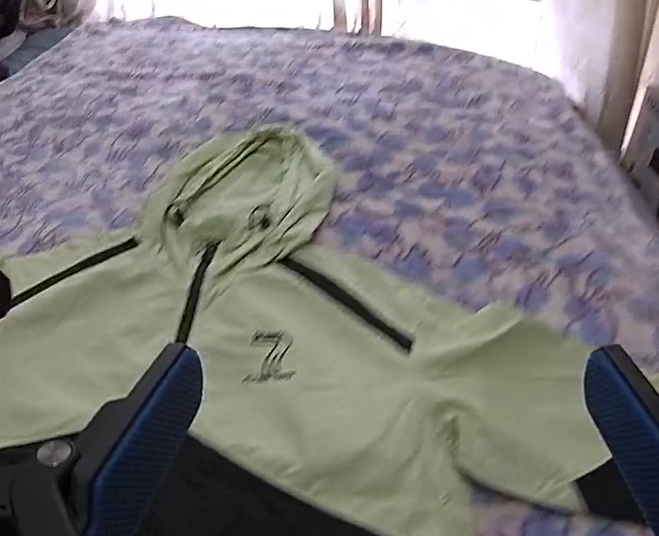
A string stretched from point (157, 386) to point (546, 48) would measure 152.4 cm.
Point (212, 58) appears at a camera distance of 111.8 cm.
Of the two, point (321, 383) and point (302, 122), the one nearest the camera is point (321, 383).
